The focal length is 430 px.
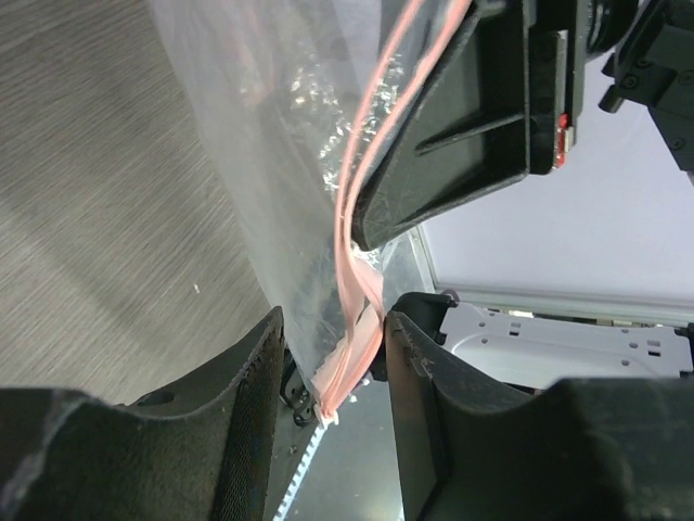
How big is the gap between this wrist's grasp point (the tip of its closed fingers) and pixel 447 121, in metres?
0.077

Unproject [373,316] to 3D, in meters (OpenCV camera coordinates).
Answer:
(0.009, 0.019, 0.149)

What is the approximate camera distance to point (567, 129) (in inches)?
6.32

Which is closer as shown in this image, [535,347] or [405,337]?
[405,337]

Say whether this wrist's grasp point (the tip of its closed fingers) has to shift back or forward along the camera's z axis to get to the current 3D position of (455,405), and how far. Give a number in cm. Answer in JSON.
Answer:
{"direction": "back", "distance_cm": 8.3}

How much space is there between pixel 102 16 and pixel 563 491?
33.8cm

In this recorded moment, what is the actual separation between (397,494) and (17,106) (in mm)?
731

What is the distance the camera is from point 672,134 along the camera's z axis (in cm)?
20.1

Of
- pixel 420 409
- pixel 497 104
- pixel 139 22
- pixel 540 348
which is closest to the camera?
pixel 420 409

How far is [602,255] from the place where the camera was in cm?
66.2

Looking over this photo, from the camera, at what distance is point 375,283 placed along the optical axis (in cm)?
14.3

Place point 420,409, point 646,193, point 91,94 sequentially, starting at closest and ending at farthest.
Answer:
point 420,409, point 91,94, point 646,193

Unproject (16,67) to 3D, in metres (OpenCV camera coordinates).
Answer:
(-0.180, -0.106, 0.229)

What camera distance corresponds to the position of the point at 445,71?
133 mm

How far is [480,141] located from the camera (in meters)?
0.165

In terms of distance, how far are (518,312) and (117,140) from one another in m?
0.699

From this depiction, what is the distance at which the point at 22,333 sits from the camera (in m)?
0.237

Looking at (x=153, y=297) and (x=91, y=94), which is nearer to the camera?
(x=91, y=94)

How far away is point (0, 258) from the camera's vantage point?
22.7 centimetres

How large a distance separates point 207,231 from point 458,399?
0.311 metres

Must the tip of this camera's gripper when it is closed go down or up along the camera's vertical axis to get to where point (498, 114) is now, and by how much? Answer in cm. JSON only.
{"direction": "up", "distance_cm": 7.4}

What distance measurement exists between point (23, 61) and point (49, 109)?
25 millimetres

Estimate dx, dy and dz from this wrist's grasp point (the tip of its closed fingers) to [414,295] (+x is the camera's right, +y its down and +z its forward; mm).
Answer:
(74, 16, 299)

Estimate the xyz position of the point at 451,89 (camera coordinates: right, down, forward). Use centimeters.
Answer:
(3.5, -5.9, 14.5)

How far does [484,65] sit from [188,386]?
0.475 ft

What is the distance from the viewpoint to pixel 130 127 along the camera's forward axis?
286mm

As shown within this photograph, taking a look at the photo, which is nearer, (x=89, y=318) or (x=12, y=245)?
(x=12, y=245)
